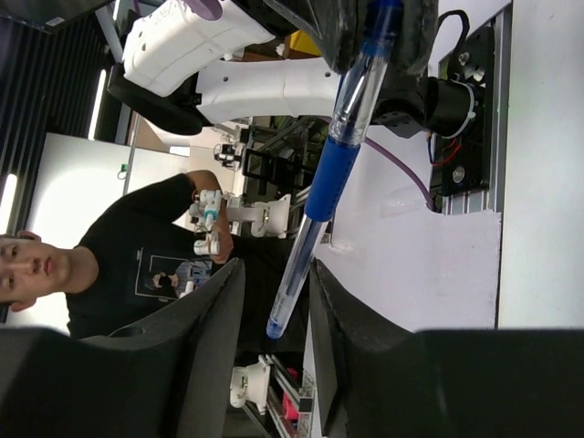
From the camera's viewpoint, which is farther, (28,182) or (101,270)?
(28,182)

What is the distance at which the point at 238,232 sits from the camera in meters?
1.21

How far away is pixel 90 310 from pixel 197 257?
33.8 cm

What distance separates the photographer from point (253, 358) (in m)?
1.26

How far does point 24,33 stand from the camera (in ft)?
10.34

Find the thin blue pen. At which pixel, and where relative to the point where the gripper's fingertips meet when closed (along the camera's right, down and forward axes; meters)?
[339,157], offset (0.020, -0.036, -0.043)

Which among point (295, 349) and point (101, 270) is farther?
point (295, 349)

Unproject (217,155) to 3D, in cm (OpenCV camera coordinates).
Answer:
(-67.8, -62.6, 324.7)

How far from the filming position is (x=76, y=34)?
358.9 centimetres

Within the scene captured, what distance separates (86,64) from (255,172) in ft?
8.38

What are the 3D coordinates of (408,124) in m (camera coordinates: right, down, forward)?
(0.129, -0.111, 0.395)

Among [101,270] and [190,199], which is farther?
[190,199]

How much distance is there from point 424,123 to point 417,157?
140 mm

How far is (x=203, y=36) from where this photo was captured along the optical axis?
30.5 centimetres

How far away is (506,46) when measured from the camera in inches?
15.47

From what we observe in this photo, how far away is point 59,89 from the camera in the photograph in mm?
3452

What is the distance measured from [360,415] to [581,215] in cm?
31.9

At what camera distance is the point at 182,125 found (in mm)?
436
